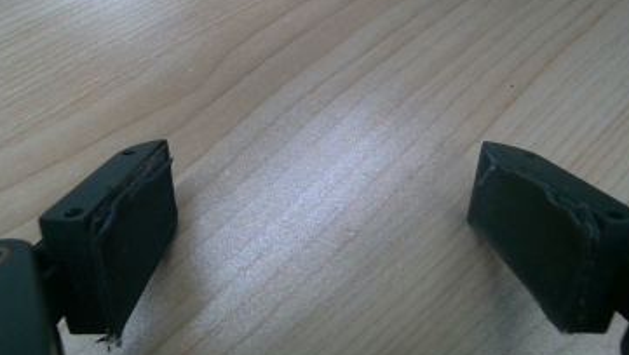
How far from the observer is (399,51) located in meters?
0.130

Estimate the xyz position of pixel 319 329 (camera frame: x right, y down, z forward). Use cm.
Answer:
(0.1, 3.7, 9.3)

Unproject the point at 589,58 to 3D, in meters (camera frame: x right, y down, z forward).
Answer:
(0.096, -0.042, 0.135)

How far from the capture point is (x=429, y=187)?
0.111 meters

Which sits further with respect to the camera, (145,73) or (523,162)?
(145,73)

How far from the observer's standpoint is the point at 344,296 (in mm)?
97

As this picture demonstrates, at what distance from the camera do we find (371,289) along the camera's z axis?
0.323 feet

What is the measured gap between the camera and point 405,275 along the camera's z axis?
0.329 feet

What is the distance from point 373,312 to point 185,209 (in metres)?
0.057

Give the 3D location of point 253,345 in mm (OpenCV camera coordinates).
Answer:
(-15, 40, 91)

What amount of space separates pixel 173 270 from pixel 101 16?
0.313 feet

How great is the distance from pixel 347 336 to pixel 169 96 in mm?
87

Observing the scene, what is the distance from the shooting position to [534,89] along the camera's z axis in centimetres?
12.8

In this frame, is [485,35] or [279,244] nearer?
[279,244]

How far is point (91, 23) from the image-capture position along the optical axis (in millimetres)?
127

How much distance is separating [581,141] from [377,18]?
0.256 feet

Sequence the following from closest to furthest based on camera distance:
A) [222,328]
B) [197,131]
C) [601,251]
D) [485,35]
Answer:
[601,251]
[222,328]
[197,131]
[485,35]

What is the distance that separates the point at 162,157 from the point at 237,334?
0.046m

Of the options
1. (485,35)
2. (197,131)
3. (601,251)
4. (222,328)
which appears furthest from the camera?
(485,35)

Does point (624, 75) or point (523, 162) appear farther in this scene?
point (624, 75)

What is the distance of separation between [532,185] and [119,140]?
4.22 inches

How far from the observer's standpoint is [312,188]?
108 millimetres

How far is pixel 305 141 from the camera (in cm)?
11.4
